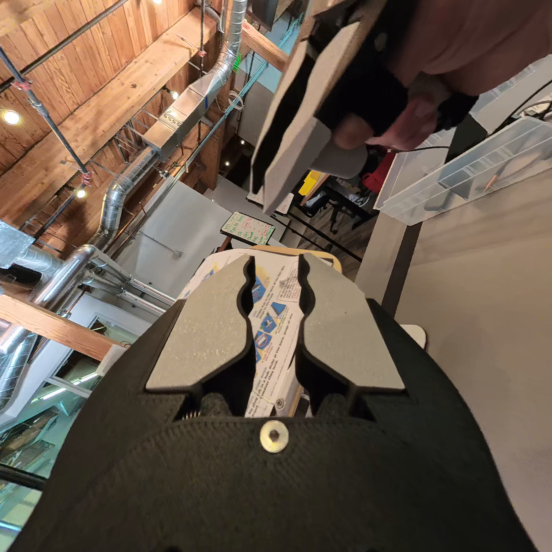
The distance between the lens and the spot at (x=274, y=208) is 0.159 meters.
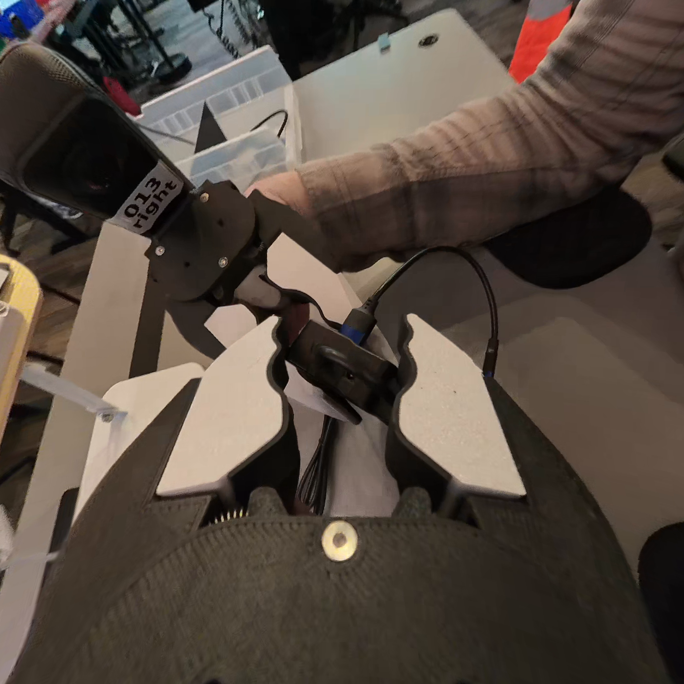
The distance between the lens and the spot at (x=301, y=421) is 0.299 meters.
